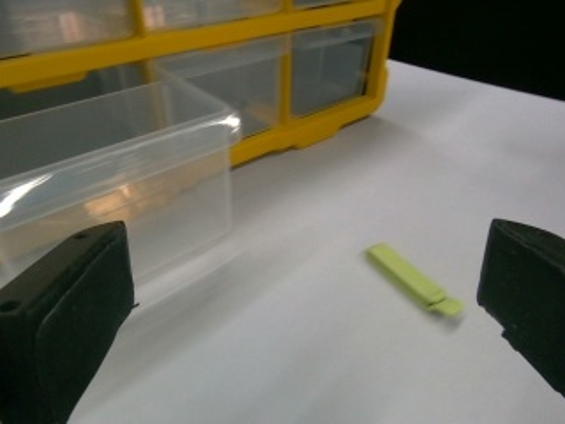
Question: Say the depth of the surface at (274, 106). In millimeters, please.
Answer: around 343 millimeters

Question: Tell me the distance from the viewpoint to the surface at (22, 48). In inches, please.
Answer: around 7.8 inches

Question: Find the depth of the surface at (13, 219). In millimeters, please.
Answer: around 138 millimeters

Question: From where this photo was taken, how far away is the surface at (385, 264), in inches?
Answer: around 9.5 inches

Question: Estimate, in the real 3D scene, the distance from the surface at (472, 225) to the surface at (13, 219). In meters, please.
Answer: around 0.282 meters

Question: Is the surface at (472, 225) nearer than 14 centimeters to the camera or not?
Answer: no

